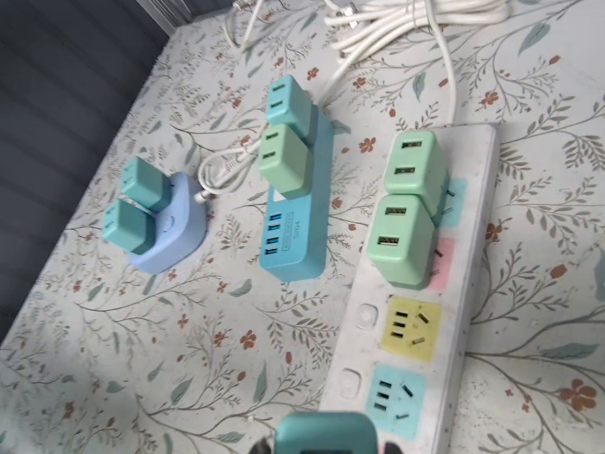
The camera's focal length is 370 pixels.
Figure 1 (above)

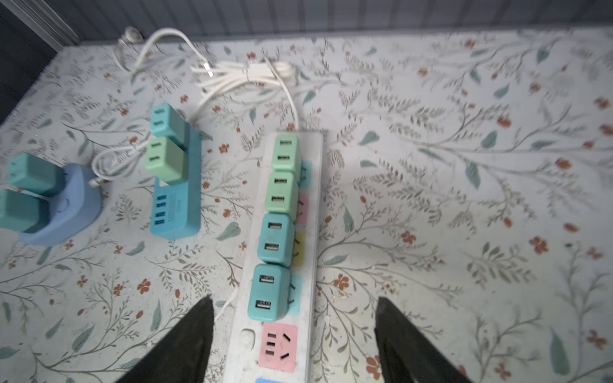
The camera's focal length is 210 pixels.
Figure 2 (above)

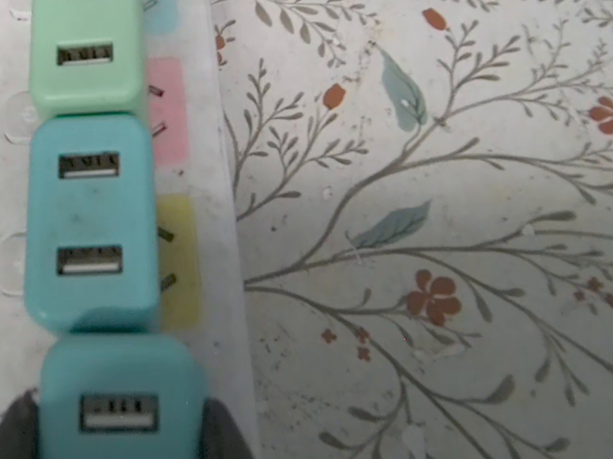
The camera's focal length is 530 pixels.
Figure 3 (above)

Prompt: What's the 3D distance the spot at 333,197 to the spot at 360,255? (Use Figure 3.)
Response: 1.9 cm

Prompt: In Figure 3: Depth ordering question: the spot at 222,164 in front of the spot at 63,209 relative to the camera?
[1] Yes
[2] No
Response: [2]

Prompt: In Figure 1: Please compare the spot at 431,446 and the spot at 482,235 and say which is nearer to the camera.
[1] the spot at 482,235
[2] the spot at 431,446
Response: [2]

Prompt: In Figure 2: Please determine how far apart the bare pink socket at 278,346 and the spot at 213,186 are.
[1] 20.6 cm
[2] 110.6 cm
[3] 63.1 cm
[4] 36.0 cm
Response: [1]

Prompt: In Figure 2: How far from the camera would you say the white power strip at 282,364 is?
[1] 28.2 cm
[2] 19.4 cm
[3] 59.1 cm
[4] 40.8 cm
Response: [2]

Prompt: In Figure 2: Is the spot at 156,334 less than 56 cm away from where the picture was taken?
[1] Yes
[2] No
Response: [1]

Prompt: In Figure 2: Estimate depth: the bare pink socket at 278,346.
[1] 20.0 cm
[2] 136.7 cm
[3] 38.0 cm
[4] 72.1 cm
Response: [1]

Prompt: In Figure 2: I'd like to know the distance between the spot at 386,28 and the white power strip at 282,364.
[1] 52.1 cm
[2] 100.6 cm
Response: [1]

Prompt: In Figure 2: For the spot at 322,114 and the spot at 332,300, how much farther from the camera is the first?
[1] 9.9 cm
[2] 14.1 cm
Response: [1]

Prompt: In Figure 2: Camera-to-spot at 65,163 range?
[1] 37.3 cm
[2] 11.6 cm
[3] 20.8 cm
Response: [1]

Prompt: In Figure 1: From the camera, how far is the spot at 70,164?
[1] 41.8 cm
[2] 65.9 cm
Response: [2]

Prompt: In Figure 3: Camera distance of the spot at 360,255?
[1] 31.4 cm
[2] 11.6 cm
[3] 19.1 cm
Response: [3]

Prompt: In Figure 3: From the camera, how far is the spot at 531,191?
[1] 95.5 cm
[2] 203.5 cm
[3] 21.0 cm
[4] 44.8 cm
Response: [3]

